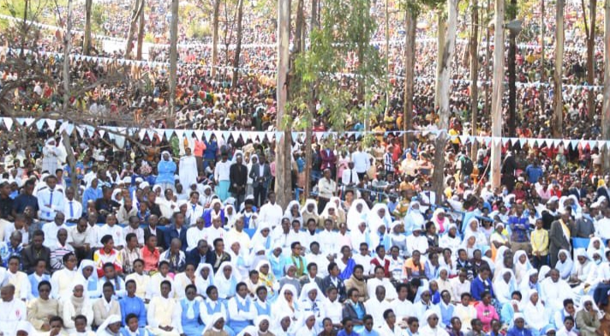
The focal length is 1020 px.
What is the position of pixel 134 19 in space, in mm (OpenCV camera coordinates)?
(-5628, -4922, 34038)

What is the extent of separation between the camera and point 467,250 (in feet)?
54.6

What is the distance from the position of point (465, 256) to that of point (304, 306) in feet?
10.4

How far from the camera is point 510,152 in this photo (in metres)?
24.7

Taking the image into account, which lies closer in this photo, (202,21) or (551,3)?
(551,3)

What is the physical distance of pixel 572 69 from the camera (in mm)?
41210

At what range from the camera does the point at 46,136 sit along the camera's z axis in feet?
73.4

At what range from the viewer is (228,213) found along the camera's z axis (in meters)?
16.9

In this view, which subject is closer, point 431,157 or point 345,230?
point 345,230

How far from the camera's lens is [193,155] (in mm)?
20961

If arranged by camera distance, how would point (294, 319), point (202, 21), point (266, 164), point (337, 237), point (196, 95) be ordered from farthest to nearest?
point (202, 21), point (196, 95), point (266, 164), point (337, 237), point (294, 319)

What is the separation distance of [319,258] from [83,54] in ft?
68.8

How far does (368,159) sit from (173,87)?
776 centimetres

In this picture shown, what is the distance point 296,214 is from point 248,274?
266cm

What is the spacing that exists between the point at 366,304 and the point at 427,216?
4.34 metres

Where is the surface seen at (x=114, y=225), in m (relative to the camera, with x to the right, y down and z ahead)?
(-2.79, 0.83, 15.08)

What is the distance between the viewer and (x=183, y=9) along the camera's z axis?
68110mm

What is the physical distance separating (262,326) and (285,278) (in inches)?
57.9

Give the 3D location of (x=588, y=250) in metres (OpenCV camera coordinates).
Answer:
(4.66, 1.36, 16.72)

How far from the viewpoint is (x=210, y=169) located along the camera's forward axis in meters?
21.0

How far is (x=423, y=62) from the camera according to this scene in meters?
48.6

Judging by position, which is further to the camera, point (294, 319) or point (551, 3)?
point (551, 3)

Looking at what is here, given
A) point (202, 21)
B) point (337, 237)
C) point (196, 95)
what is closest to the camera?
point (337, 237)
